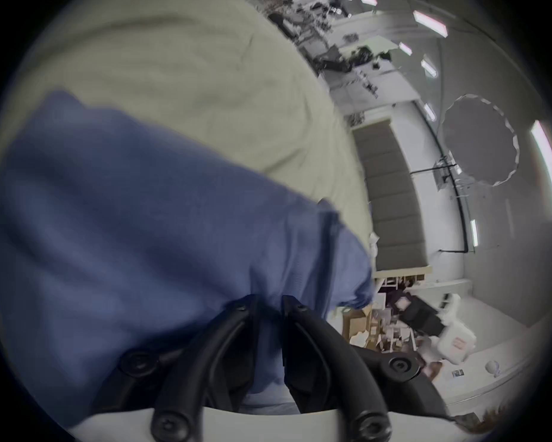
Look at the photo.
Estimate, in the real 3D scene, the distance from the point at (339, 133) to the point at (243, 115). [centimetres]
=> ~72.3 cm.
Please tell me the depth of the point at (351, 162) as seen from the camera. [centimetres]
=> ~77.4 cm.
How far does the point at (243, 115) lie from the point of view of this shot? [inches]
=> ~5.9 in.
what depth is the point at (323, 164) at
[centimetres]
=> ~34.4 cm.
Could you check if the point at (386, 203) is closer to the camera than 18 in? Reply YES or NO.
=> NO.
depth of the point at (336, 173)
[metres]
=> ~0.442 m.
